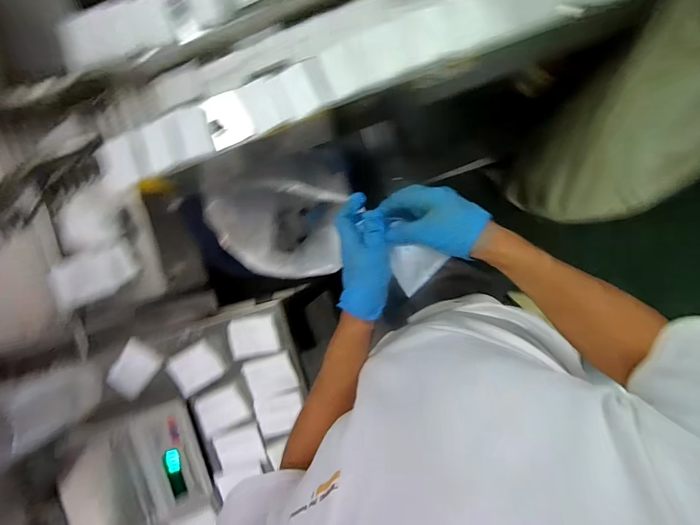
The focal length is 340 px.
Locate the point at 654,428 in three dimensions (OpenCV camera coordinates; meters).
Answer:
(0.185, 0.101, 0.209)

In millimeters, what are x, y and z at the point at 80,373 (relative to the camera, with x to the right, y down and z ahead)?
(-485, 199, 619)

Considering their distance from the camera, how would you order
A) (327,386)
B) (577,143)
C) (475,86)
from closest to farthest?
(327,386) < (577,143) < (475,86)

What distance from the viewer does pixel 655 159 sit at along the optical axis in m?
1.052

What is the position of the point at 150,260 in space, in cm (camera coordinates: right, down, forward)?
(-40.4, -0.4, 69.5)

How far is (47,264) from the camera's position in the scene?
683 mm

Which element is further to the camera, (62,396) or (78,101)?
(78,101)

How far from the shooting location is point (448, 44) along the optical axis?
58.4 cm

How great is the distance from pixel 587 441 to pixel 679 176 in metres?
1.305

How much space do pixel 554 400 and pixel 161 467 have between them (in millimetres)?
649

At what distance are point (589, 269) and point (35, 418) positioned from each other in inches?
62.08

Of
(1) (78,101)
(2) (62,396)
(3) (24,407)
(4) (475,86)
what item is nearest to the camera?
(3) (24,407)

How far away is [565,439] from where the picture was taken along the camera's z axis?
22.2 cm

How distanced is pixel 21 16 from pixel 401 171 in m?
1.161

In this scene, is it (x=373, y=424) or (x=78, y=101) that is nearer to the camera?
(x=373, y=424)

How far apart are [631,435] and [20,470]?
2.604 ft

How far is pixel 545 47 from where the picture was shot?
112.5 cm

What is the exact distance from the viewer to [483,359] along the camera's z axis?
328 millimetres

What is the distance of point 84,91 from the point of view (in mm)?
670

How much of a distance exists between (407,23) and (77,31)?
22.85 inches

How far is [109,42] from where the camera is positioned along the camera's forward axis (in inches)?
24.53

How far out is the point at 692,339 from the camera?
0.941 ft

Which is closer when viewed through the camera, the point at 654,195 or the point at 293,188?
the point at 293,188
